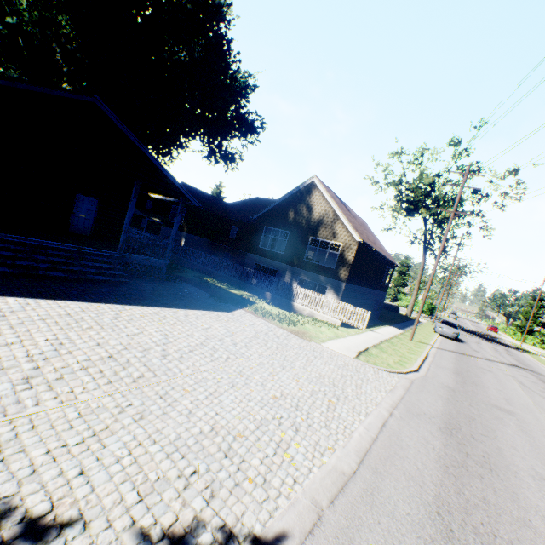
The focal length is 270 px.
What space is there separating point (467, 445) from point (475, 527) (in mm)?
2842

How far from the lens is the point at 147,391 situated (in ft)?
16.3

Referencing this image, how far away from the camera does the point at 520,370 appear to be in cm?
2027

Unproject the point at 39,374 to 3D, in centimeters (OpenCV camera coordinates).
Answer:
(-392, 171, 459)

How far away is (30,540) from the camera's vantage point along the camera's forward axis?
2.38 metres

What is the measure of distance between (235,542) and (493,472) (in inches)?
230

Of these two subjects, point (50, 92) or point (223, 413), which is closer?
point (223, 413)

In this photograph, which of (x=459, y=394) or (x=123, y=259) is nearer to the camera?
(x=459, y=394)

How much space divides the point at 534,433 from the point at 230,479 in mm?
10299

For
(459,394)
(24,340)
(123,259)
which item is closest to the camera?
(24,340)

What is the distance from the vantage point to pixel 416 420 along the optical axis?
6.95 meters

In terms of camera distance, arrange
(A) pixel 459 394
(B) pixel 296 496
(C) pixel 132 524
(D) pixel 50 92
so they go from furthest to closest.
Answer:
(A) pixel 459 394 > (D) pixel 50 92 > (B) pixel 296 496 > (C) pixel 132 524

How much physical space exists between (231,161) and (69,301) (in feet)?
110

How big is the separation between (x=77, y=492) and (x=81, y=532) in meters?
0.43

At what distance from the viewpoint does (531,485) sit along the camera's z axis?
18.2 ft

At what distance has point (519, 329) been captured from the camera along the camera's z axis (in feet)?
200

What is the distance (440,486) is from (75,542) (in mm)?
5360

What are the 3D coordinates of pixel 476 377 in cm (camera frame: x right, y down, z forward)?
(1025, 529, 1370)

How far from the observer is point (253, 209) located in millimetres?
36219

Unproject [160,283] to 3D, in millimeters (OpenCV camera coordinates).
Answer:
(-5721, 544, 13922)

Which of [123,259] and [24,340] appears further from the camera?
[123,259]

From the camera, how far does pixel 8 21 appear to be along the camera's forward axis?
15219 millimetres

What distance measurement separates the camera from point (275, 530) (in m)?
3.12
